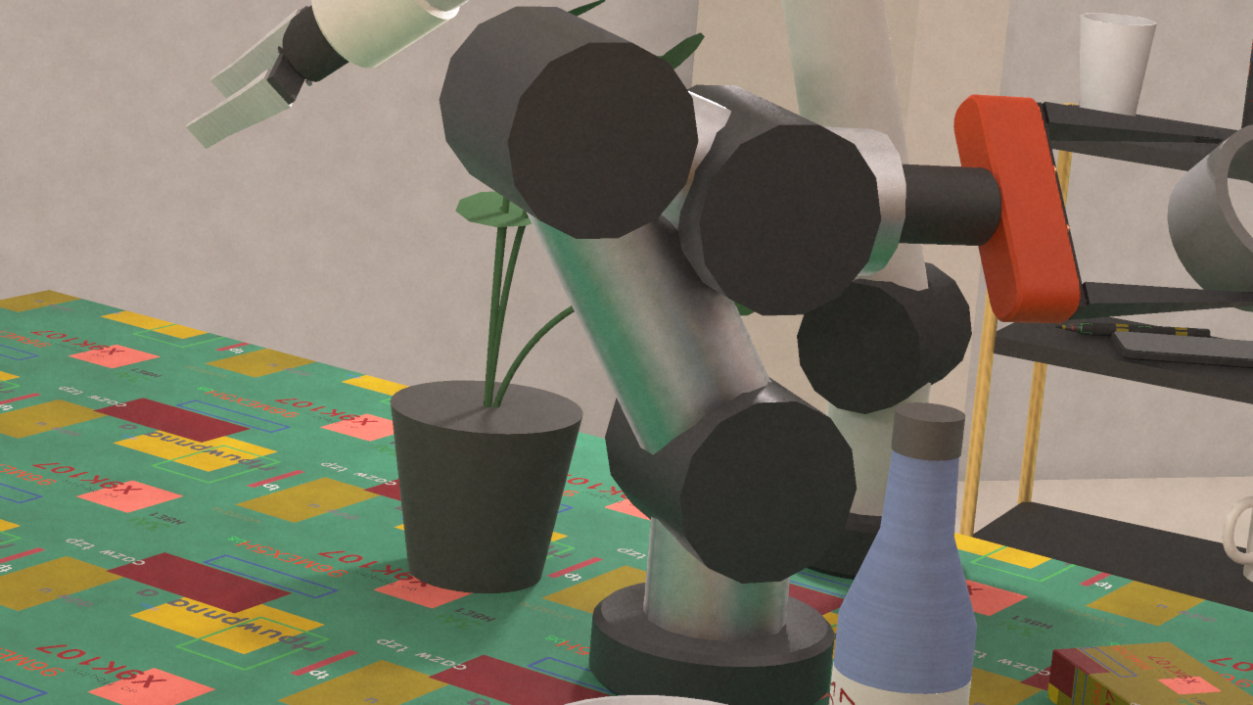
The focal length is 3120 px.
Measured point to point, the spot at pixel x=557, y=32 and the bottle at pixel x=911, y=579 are 0.3 metres apart.
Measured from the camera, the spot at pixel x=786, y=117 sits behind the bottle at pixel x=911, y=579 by 0.2 metres.
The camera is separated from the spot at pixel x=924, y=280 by 1.8 metres.
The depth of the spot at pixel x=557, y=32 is 1.5 metres.
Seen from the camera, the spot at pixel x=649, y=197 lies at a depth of 1.5 metres.
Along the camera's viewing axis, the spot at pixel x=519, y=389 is 1.8 metres out.
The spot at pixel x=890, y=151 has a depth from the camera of 1.6 metres.
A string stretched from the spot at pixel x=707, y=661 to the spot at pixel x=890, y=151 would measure 0.3 metres.
